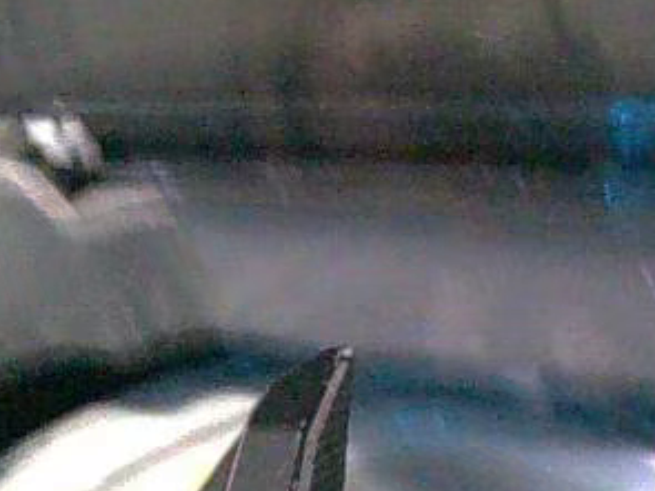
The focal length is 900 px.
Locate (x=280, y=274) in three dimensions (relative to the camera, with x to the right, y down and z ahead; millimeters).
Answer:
(-18, 11, 357)

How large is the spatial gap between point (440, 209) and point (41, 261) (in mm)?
184

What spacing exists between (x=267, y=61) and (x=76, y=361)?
0.169 m

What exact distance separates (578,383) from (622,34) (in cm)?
12.0

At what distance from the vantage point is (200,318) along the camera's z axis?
397mm

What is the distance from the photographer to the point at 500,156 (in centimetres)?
30.6

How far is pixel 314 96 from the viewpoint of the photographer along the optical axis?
1.163 ft

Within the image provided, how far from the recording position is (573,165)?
0.984 feet

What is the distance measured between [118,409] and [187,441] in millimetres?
37

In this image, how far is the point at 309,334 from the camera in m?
0.370

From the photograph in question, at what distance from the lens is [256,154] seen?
0.362 m

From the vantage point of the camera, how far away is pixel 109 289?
1.313 feet

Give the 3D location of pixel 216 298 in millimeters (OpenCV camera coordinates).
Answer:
(-46, 23, 386)

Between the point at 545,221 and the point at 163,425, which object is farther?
the point at 163,425

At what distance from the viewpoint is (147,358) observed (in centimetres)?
42.2

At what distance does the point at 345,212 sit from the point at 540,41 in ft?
0.306

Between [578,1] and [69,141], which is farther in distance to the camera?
[69,141]

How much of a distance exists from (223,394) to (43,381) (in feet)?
0.268

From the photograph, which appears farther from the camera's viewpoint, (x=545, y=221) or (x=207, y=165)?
(x=207, y=165)

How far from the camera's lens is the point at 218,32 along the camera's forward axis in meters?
0.362

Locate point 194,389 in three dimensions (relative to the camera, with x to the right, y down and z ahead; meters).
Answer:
(-0.062, 0.068, 0.429)
